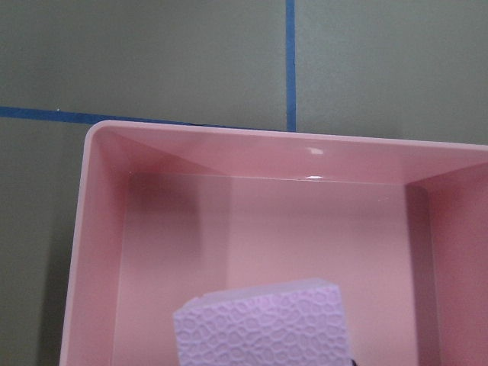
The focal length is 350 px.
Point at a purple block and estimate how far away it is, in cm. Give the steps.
Location: (290, 323)
Edges: (174, 322), (345, 322)
Apparent size = 345 − 174 = 171 px
Physical size ≈ 8.2 cm
Distance = focal length × physical size / apparent size = 350 × 8.2 / 171 = 16.8 cm
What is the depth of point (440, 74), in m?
0.406
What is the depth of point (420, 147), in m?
0.268
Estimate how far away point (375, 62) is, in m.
0.396
